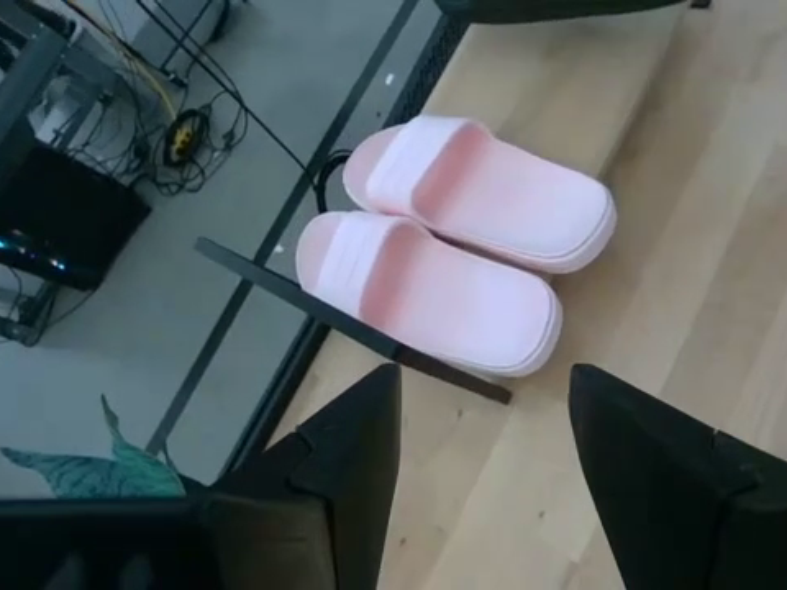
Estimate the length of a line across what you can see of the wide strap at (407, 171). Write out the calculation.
Real size ≈ 9.4 cm
Edge pixels: (381, 211), (444, 117)
Size in pixels = sqrt((444 - 381)^2 + (211 - 117)^2) = 113 px
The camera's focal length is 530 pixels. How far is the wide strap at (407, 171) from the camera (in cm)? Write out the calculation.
Depth = focal length * real size / size in pixels = 530 * 9.4 / 113 = 44.1 cm
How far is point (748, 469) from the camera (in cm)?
6.3
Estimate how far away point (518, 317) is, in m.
0.371
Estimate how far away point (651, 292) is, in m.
0.413
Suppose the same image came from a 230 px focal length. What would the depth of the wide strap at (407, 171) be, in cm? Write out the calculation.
Depth = focal length * real size / size in pixels = 230 * 9.4 / 113 = 19.1 cm
